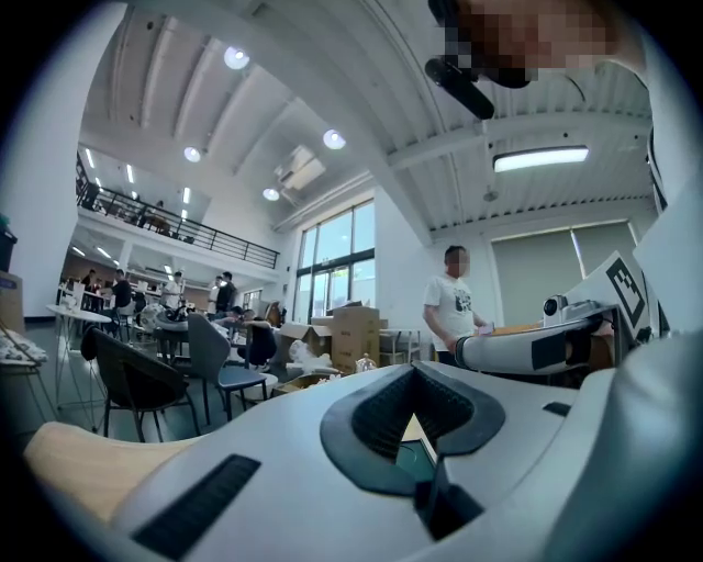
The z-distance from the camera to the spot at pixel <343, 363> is 6.9 feet.
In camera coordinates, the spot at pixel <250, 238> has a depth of 18.8 feet.
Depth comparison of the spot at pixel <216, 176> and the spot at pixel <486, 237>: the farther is the spot at pixel <216, 176>.
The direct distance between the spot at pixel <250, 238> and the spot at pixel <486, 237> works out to 23.9 feet.
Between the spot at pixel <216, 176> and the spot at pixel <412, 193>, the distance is 22.5 feet.
